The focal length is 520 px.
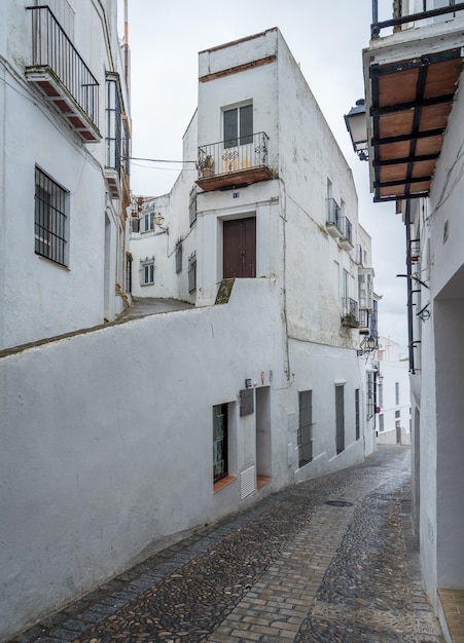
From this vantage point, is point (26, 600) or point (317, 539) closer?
point (26, 600)

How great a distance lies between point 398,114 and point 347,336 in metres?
14.5

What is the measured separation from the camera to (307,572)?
6.17 m

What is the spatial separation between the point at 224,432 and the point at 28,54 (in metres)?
6.47

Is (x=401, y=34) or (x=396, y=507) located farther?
(x=396, y=507)

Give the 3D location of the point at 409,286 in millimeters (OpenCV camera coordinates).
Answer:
(3133, -625, 9164)

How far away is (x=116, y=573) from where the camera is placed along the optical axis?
5715 mm

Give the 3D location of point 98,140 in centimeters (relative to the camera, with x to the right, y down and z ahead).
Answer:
(-216, -293, 841)

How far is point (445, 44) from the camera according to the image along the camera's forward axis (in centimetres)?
349

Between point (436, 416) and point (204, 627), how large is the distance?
292 centimetres

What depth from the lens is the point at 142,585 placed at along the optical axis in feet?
18.1

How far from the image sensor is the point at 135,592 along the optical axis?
17.6 feet

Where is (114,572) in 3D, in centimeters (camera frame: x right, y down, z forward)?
(-128, 275, 568)

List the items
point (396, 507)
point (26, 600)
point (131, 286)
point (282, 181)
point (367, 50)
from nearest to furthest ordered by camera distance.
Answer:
point (367, 50), point (26, 600), point (396, 507), point (282, 181), point (131, 286)

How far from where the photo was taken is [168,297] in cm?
2141

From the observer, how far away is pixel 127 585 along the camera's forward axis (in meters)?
5.50

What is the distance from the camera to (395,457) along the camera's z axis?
69.8 ft

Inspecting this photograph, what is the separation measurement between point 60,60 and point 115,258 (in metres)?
5.37

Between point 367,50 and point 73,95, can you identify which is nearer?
point 367,50

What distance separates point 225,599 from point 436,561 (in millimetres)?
2125

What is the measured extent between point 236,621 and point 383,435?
29.0m

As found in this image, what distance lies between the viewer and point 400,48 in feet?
11.8

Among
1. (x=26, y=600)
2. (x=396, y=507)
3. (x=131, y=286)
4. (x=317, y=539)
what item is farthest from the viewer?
(x=131, y=286)
